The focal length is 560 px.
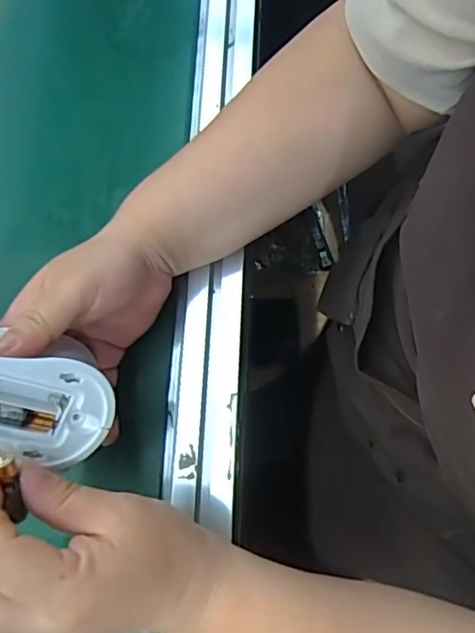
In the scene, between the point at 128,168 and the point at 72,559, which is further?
the point at 128,168

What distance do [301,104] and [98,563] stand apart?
27.3 cm

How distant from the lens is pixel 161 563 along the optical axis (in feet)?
0.940

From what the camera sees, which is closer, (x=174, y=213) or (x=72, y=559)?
(x=72, y=559)

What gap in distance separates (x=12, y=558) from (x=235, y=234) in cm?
21.7

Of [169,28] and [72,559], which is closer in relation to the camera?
[72,559]

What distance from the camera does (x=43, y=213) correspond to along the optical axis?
43.5 cm

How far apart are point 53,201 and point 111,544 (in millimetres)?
262

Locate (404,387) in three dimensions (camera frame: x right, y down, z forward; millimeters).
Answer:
(119, 49, 387)

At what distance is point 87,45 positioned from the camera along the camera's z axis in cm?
47.2

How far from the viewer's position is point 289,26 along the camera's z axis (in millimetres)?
1421

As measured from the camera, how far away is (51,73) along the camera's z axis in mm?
464

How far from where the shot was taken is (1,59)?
1.539 feet

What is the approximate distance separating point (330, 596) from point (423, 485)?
122mm

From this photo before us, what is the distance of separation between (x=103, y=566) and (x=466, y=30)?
0.321 metres

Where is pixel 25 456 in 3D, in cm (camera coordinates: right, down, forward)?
(-10.7, 7.0, 30.8)

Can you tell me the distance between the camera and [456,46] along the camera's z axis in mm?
286

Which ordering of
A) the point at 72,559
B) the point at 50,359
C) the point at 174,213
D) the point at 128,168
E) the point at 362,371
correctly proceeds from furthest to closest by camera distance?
the point at 128,168, the point at 362,371, the point at 174,213, the point at 50,359, the point at 72,559

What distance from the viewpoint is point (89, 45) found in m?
0.471

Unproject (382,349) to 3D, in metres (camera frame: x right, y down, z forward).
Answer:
(0.105, 0.022, 0.391)

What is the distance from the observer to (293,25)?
4.597 ft

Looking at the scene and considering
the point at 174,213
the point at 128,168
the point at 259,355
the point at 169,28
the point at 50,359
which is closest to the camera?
the point at 50,359
